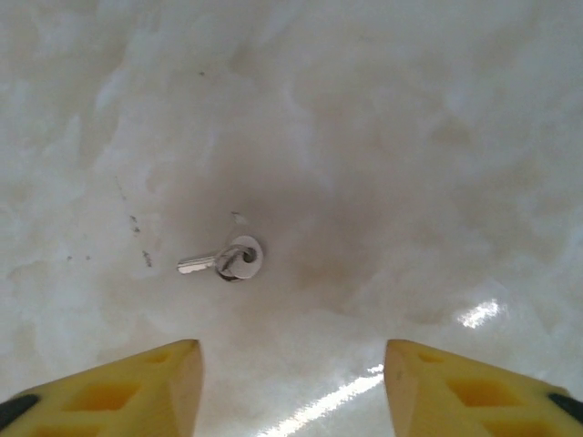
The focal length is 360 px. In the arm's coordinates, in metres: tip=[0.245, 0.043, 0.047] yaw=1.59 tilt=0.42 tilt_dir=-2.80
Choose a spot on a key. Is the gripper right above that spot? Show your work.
Key: pixel (223, 261)
Spot straight below the gripper: (308, 310)
Error right in the image ≈ -0.032 m
Error up in the image ≈ 0.018 m
Image right, in the arm's axes = (cos(yaw), sin(yaw)) = (cos(1.59), sin(1.59)) = (-0.019, 1.000)
Image up, in the arm's axes = (-sin(yaw), cos(yaw)) = (-1.000, -0.019)
Move = error right · image right + error up · image up = -0.032 · (-0.019, 1.000) + 0.018 · (-1.000, -0.019) = (-0.017, -0.032) m
Target = tip + move = (0.245, 0.043) + (-0.017, -0.032) = (0.228, 0.011) m
Distance to move = √((-0.017)² + (-0.032)²) = 0.036 m
Lined up (within 0.02 m)? 0.036 ≥ 0.02, so no
